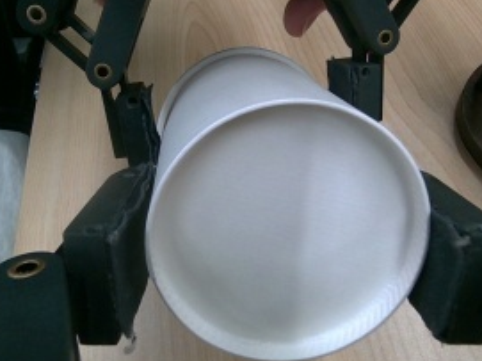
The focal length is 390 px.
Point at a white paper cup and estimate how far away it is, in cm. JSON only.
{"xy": [287, 235], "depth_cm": 7.4}
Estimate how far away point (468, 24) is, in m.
0.258
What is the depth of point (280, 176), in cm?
7.1
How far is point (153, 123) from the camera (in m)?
0.123
